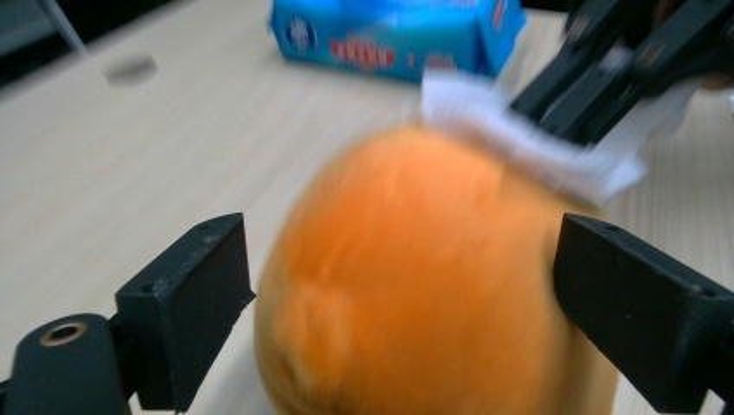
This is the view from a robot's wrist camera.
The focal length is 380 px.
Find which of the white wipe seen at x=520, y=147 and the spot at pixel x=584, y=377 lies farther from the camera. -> the white wipe seen at x=520, y=147
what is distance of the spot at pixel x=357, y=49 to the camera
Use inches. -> 12.6in
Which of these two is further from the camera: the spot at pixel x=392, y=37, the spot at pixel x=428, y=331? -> the spot at pixel x=392, y=37
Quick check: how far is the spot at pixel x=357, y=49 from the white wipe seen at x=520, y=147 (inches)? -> 9.1in
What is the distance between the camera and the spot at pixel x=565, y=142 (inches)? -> 5.1in
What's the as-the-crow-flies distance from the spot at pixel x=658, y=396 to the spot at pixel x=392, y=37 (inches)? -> 11.4in
